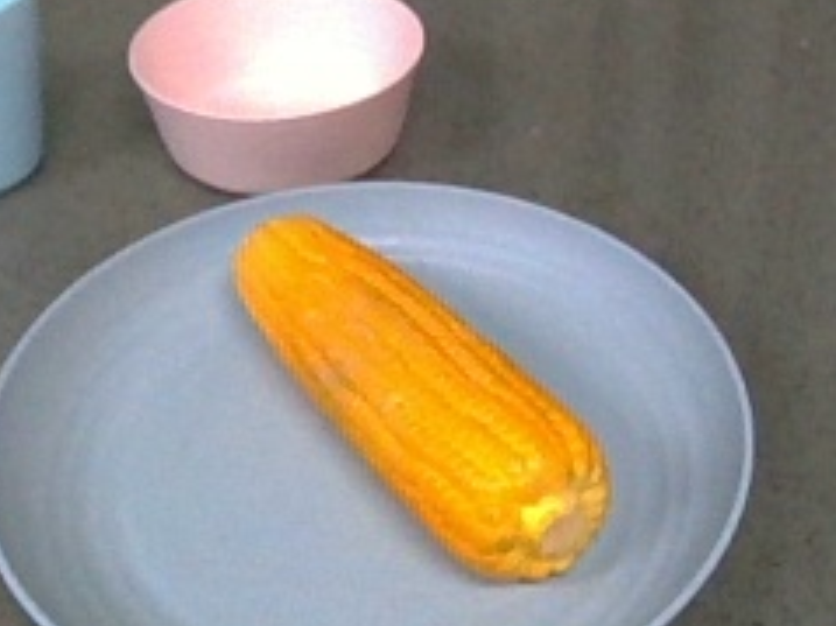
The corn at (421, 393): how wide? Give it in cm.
4.8 centimeters
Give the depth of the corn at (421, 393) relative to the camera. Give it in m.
0.387 meters
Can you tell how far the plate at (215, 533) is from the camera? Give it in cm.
39.9 centimeters
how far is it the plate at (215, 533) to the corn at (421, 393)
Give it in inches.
2.9 inches
